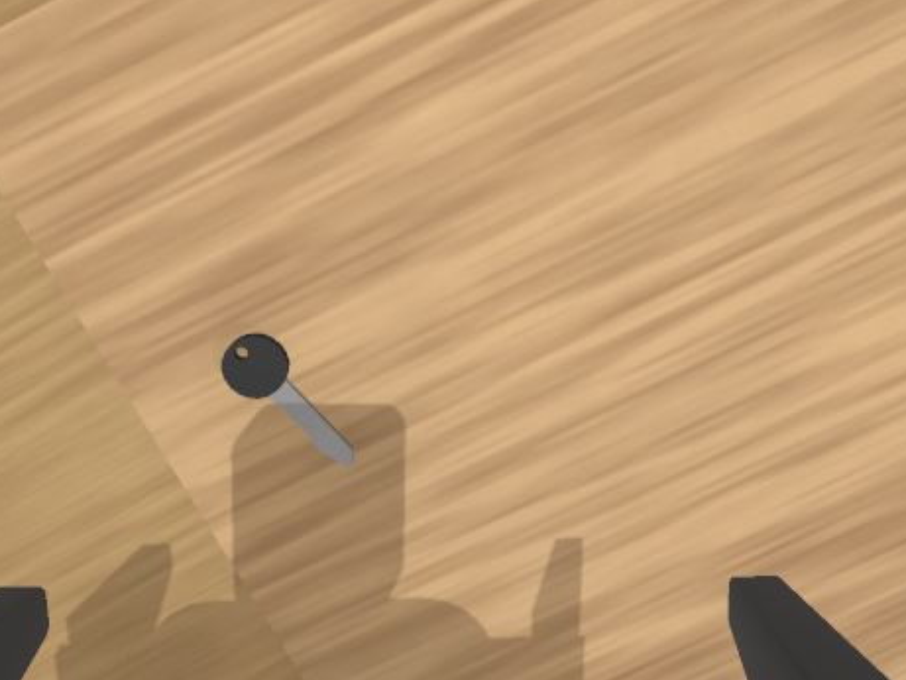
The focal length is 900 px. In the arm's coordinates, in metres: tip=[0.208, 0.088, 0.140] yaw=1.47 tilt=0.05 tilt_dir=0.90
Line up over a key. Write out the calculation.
Key: pixel (276, 386)
Where the gripper would land: (417, 317)
Offset right in the image ~ -0.042 m
Offset up in the image ~ -0.018 m
Image right, in the arm's axes = (cos(yaw), sin(yaw)) = (cos(1.47), sin(1.47)) = (0.101, 0.995)
Image up, in the arm's axes = (-sin(yaw), cos(yaw)) = (-0.995, 0.101)
Move = offset right * image right + offset up * image up = -0.042 * (0.101, 0.995) + (-0.018) * (-0.995, 0.101) = (0.014, -0.044) m
Target = tip + move = (0.208, 0.088) + (0.014, -0.044) = (0.222, 0.044) m
Length of the move = sqrt(0.014**2 + (-0.044)**2) = 0.046 m
Already lined up (within 0.02 m)? 0.046 >= 0.02, so no
